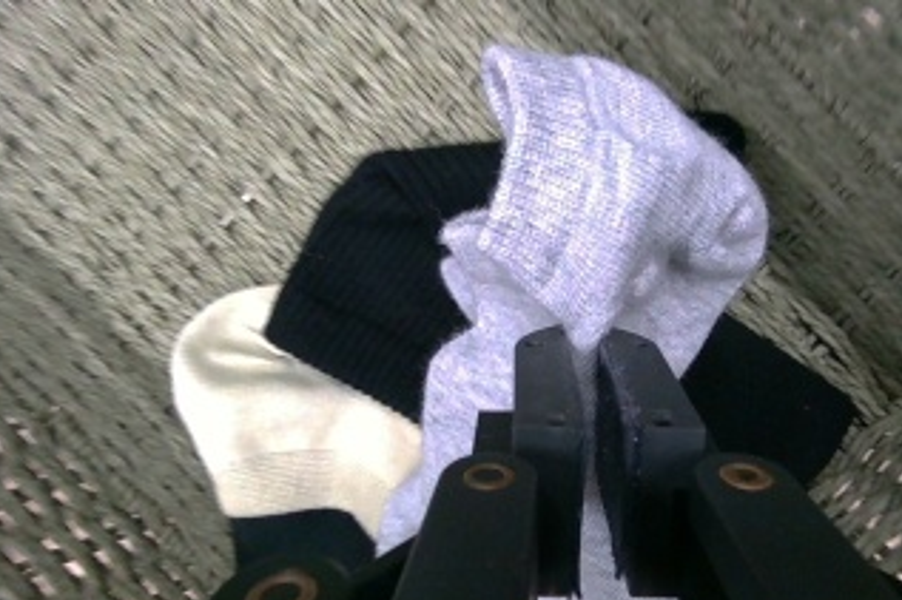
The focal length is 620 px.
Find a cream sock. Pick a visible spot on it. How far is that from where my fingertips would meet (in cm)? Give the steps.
Where the fingertips would meet: at (574, 376), depth ≈ 11.2 cm
Cream sock: at (271, 408), depth ≈ 17.7 cm
Forward = object depth − fingertip depth = 17.7 − 11.2 = 6.5 cm
Right of the fingertips ≈ -8.2 cm
Down from the fingertips ≈ 1.3 cm
Distance = √(forward² + right² + down²) = √(6.5² + (-8.2)² + 1.3²) = 10.5 cm
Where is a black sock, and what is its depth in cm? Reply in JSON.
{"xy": [362, 305], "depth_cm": 17.6}
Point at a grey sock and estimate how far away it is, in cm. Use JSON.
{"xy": [607, 243], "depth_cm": 11.2}
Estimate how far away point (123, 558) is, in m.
0.196
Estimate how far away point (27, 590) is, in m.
0.165
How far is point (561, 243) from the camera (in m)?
0.116
